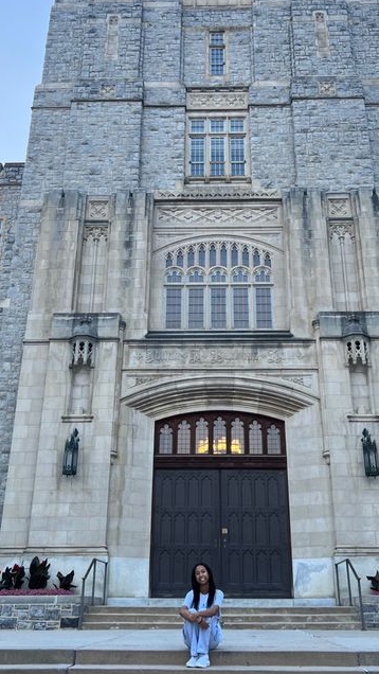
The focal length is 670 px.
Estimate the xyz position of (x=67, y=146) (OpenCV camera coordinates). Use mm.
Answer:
(-3853, -5993, 21035)

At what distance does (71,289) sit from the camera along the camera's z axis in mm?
18149

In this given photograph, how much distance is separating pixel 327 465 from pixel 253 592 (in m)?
3.46

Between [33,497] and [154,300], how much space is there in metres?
6.17

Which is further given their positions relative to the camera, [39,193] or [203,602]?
[39,193]

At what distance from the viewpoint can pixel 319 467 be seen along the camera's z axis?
16.3 m

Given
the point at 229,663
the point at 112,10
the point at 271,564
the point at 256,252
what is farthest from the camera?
the point at 112,10

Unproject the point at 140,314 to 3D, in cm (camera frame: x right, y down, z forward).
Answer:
(-132, -61, 1800)

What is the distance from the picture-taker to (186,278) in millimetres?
19074

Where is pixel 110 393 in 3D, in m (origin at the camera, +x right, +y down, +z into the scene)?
(-1.96, 1.40, 16.75)

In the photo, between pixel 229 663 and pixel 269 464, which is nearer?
pixel 229 663

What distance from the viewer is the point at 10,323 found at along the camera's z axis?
19.0m

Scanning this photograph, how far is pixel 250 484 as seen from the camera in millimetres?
16937

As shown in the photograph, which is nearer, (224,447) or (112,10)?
(224,447)

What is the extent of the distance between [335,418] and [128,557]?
591 centimetres

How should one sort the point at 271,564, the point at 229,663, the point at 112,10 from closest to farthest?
the point at 229,663
the point at 271,564
the point at 112,10

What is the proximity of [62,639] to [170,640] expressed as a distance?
1541 mm

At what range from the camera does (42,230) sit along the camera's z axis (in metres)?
18.9

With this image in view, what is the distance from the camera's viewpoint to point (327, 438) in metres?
16.2

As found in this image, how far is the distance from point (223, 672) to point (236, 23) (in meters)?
21.7

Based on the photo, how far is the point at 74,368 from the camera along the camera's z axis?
17.1m

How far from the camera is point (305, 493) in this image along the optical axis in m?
16.4

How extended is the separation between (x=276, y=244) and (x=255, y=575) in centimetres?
901
